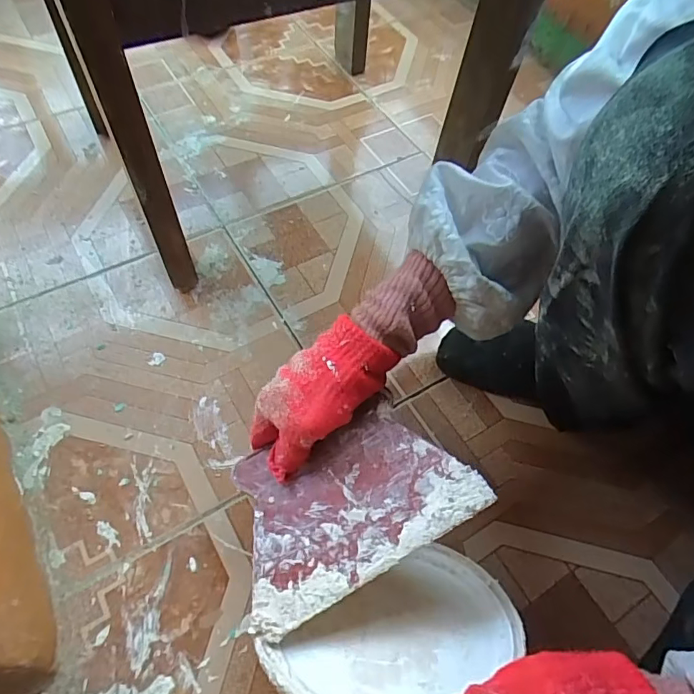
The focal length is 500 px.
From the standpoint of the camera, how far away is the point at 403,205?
652 mm

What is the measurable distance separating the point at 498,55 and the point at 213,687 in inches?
24.57

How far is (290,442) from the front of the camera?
352 mm

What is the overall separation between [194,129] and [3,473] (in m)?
0.501

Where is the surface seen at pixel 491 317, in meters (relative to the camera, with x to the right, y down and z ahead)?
(0.107, -0.022, 0.370)

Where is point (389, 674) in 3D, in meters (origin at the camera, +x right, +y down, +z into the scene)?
(0.026, 0.201, 0.307)

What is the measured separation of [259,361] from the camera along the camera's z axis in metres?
0.517

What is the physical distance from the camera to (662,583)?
431 millimetres

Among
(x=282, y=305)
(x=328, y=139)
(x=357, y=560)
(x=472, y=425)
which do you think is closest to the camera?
(x=357, y=560)

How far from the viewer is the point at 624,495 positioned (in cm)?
47.4

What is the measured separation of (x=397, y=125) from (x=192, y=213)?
1.079 ft

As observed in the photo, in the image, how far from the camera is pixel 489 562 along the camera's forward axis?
0.434m

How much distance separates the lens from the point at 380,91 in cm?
76.8

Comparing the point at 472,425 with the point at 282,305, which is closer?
the point at 472,425

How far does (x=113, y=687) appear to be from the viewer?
1.215ft

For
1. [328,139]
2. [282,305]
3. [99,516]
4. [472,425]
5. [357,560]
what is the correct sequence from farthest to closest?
[328,139]
[282,305]
[472,425]
[99,516]
[357,560]

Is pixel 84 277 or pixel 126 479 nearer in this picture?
pixel 126 479

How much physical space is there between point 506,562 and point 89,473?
1.236 feet

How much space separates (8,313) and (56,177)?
20.4 cm

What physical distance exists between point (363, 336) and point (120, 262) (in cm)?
35.9

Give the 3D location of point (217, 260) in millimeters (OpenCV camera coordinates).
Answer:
(-150, -99, 578)

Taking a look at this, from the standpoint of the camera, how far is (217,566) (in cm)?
41.7

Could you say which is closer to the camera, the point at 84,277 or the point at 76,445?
the point at 76,445
